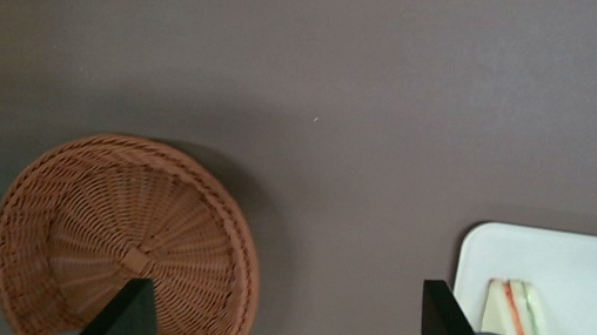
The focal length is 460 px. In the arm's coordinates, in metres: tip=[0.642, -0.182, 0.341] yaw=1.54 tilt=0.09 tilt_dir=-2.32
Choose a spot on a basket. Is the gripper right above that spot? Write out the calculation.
Basket: pixel (107, 210)
Going straight down, the gripper lands at: (335, 156)
Gap right in the picture ~ -0.253 m
Gap up in the picture ~ -0.059 m
Picture right, in the arm's axes = (cos(yaw), sin(yaw)) = (cos(1.54), sin(1.54)) = (0.031, 1.000)
Picture up, in the arm's axes = (-sin(yaw), cos(yaw)) = (-1.000, 0.031)
Move = gap right * picture right + gap up * picture up = -0.253 * (0.031, 1.000) + (-0.059) * (-1.000, 0.031) = (0.051, -0.255) m
Goal = tip + move = (0.642, -0.182) + (0.051, -0.255) = (0.693, -0.437) m
Length of the move = sqrt(0.051**2 + (-0.255)**2) = 0.260 m
Lined up (within 0.02 m)? 0.260 >= 0.02, so no
